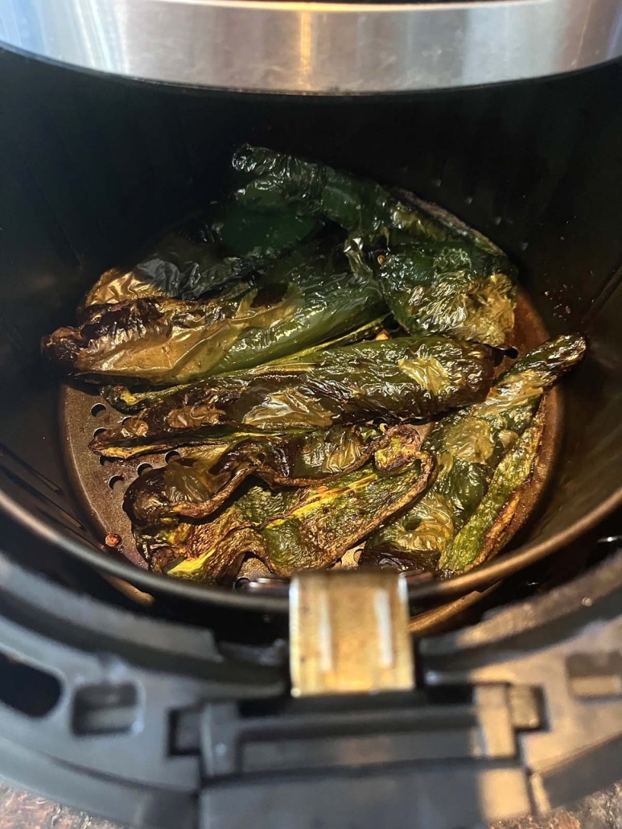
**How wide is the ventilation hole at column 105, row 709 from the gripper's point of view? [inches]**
The physical width of the ventilation hole at column 105, row 709 comes out to 0.6 inches.

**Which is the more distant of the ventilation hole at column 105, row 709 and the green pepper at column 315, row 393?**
Of the ventilation hole at column 105, row 709 and the green pepper at column 315, row 393, the one sitting further away is the green pepper.

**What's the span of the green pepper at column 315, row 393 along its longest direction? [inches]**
The true length of the green pepper at column 315, row 393, not its pixel size, is 5.7 inches.

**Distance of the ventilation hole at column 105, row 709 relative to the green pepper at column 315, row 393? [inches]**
The 3D distance between the green pepper at column 315, row 393 and the ventilation hole at column 105, row 709 comes to 5.6 inches.

